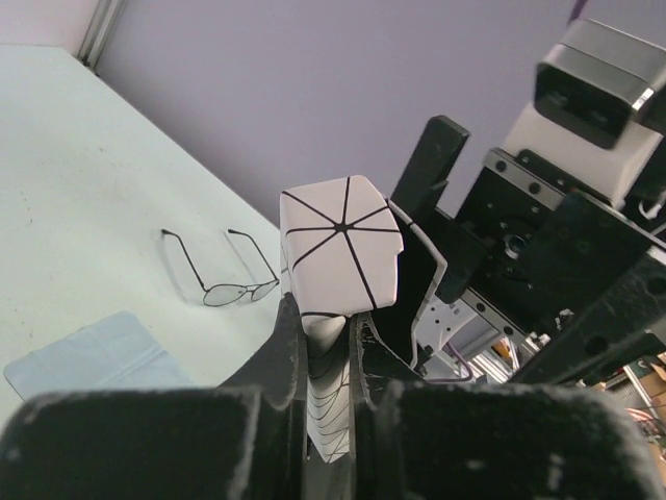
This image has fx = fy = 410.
Operator: Please tell me the depth of the spot at (116, 138) as seen from the camera. (in cm) Return JSON.
Robot: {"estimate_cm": 68.2}
Operator: Identify whichever of the spot at (408, 114) and the spot at (149, 386) lies farther from the camera. Return JSON.
Robot: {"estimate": "spot at (408, 114)"}
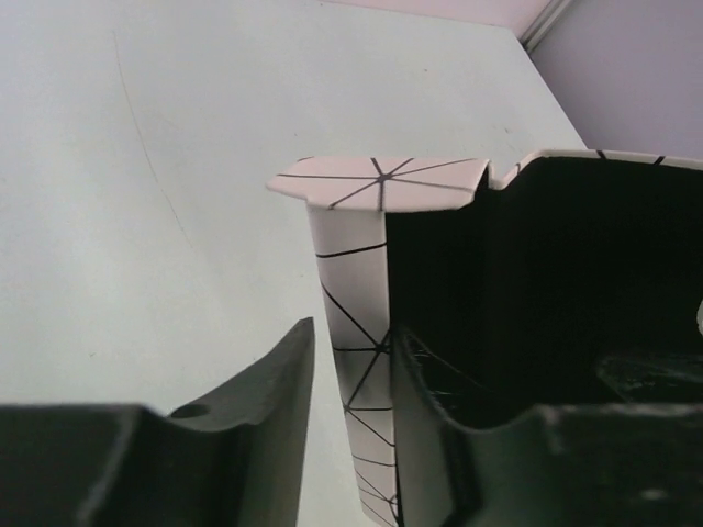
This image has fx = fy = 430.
Operator: Please tell me the depth of the spot at (419, 109) as seen from the camera. (in cm) Return JSON.
Robot: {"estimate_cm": 57.6}
Operator: Identify whichever of the spot at (646, 78) and the spot at (89, 401) lies farther from the camera. Return JSON.
Robot: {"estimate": "spot at (646, 78)"}
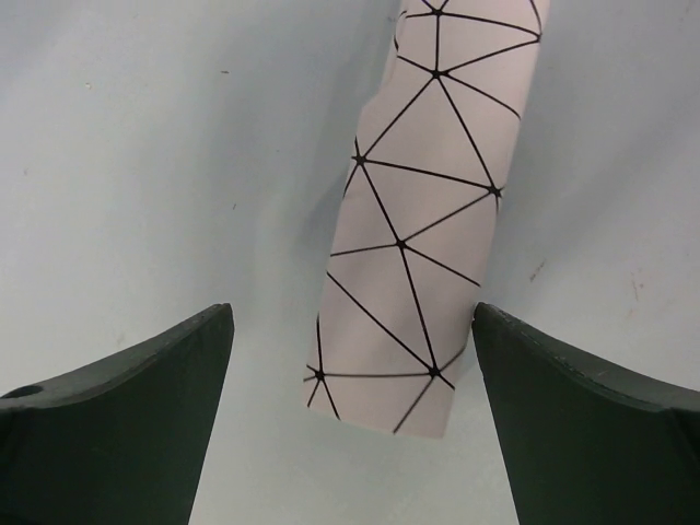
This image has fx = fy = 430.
Operator: Please tell me the depth of the spot at (531, 371) as seen from the camera. (in cm) Return JSON.
Robot: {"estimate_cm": 10.1}
Operator: Identify whichever of the spot at (436, 79) and the spot at (618, 69) lies farther from the camera. Return JSON.
Robot: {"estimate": "spot at (618, 69)"}
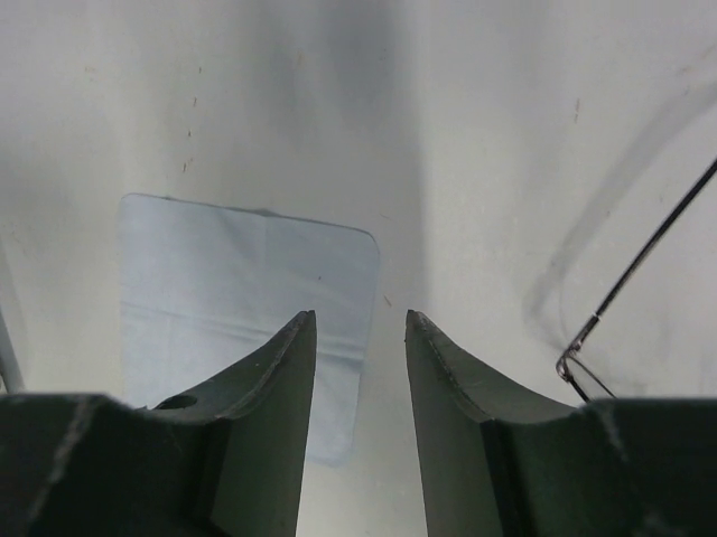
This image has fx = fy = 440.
Operator: Please tell me the depth of the spot at (226, 97) as seen from the camera. (in cm) Return JSON.
Robot: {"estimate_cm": 20.6}
Operator: Identify whichever of the spot at (94, 476) and the spot at (352, 383) lies farther from the camera. Return JSON.
Robot: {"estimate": "spot at (352, 383)"}
